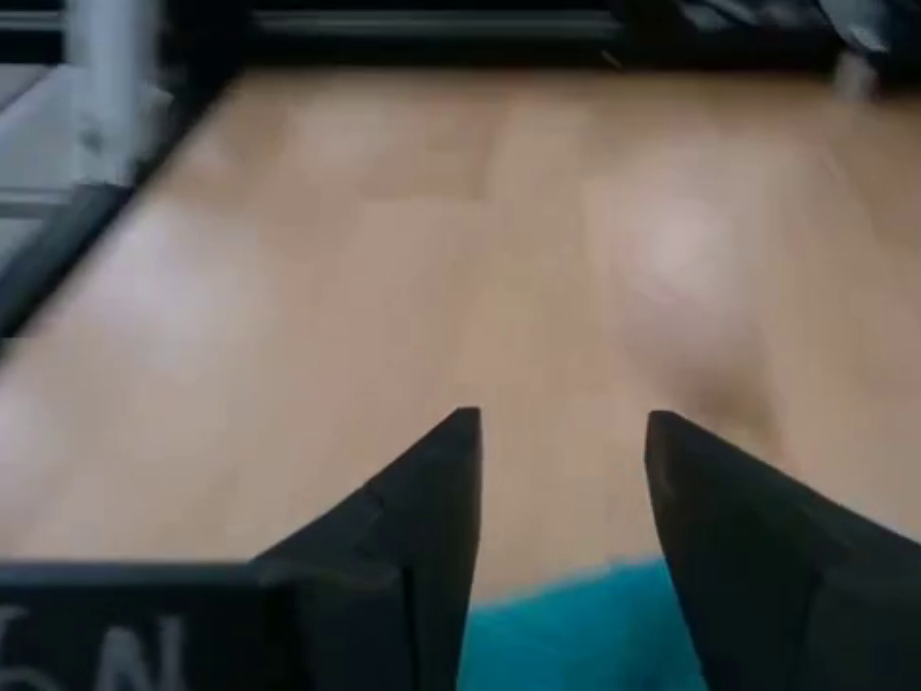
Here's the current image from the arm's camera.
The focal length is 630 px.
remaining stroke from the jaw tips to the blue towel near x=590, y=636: 0.5 cm
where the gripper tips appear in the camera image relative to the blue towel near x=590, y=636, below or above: above
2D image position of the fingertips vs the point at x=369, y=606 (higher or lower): higher
